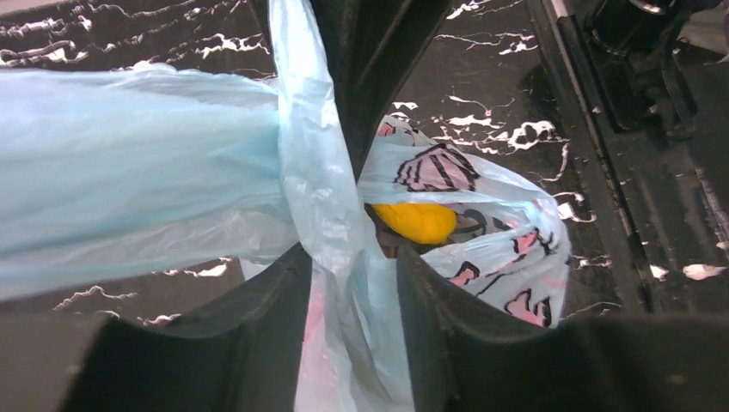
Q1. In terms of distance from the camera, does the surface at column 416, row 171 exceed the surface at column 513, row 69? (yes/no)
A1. no

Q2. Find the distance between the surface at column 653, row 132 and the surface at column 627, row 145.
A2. 2.7 centimetres

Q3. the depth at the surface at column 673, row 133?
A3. 31.7 centimetres

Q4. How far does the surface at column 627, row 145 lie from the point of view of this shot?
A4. 33.1 centimetres

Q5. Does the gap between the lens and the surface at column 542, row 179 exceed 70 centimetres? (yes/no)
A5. no

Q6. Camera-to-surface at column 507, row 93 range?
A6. 35.3 centimetres

